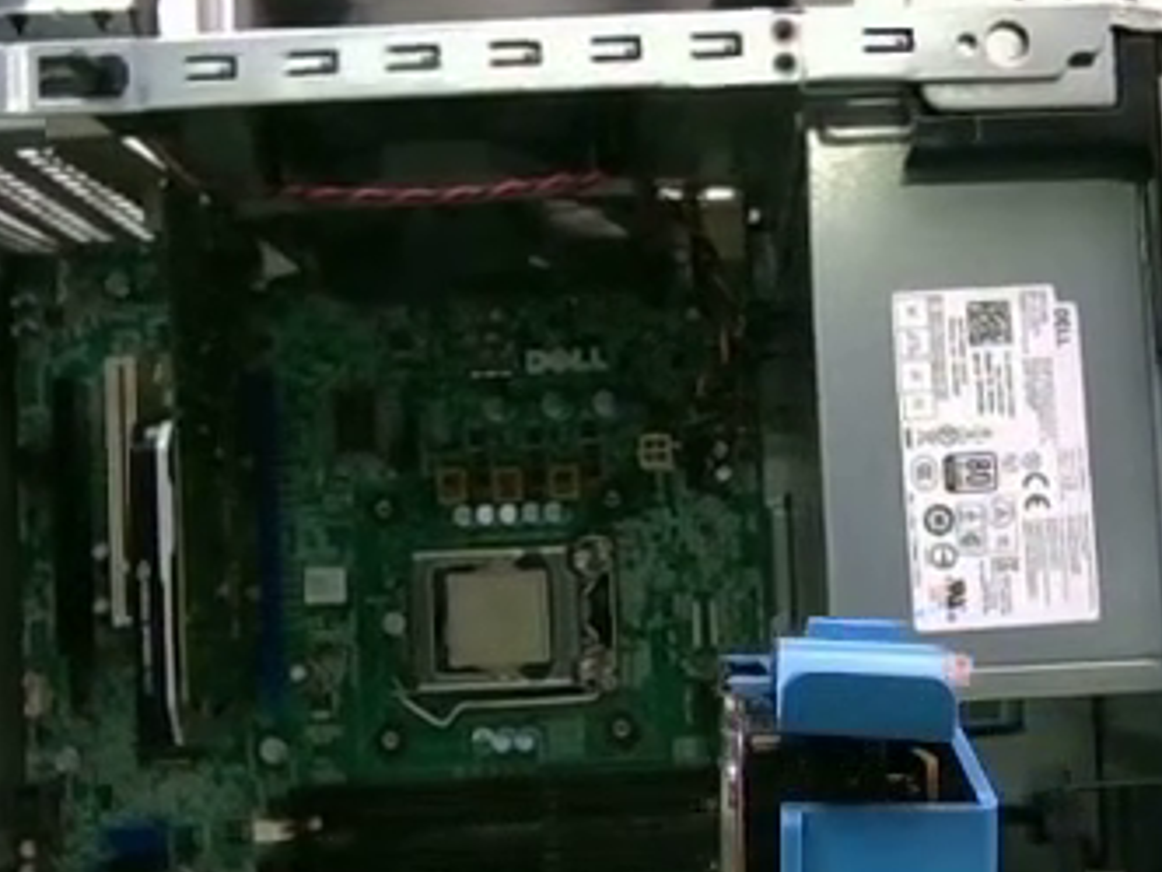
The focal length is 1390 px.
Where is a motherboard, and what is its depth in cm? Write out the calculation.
Position in the image: (397, 551)
Endpoints: (22, 608), (767, 597)
Size in pixels = √((767 - 22)² + (608 - 597)²) = 745 px
Physical size ≈ 24.2 cm
Depth = focal length × physical size / size in pixels = 1390 × 24.2 / 745 = 45.2 cm
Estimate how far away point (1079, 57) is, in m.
0.305
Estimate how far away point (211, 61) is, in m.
0.299
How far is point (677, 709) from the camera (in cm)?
45.0
